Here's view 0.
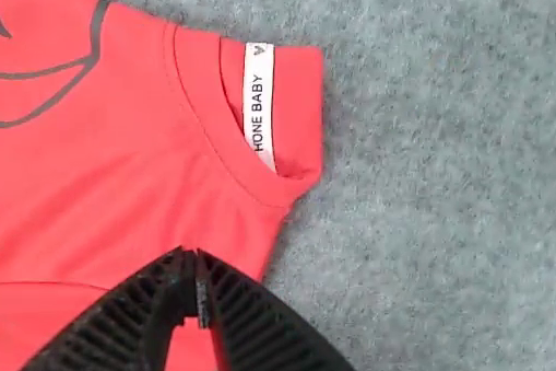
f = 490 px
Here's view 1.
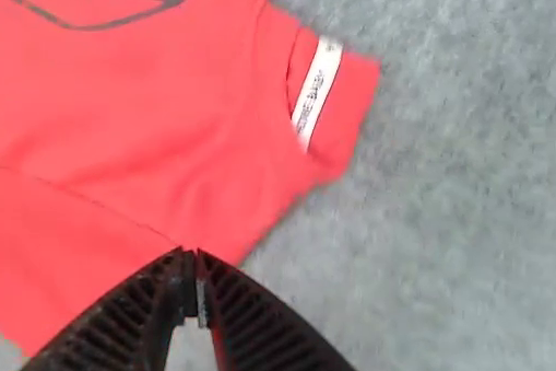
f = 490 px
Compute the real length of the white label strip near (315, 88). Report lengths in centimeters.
4.6 cm.

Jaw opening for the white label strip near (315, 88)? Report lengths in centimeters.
1.3 cm.

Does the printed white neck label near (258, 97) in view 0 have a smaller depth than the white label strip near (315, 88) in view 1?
Yes.

